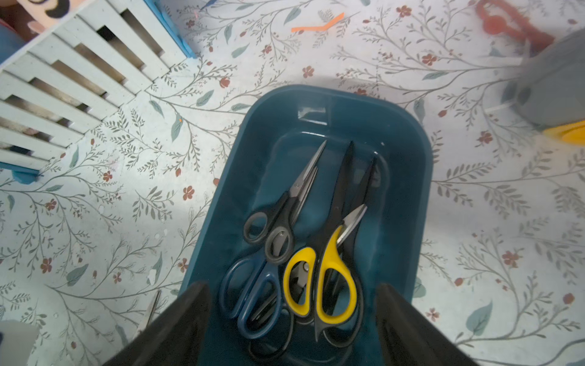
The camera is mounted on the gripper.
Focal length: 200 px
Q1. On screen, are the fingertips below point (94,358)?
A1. Nope.

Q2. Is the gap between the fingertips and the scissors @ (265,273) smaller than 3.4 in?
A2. Nope.

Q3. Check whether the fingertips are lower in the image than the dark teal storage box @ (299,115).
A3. Yep.

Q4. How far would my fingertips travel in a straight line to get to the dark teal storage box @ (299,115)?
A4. 18.0 cm.

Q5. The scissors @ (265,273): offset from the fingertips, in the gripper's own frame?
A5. Left: 2.6 cm; down: 8.4 cm; forward: 8.3 cm.

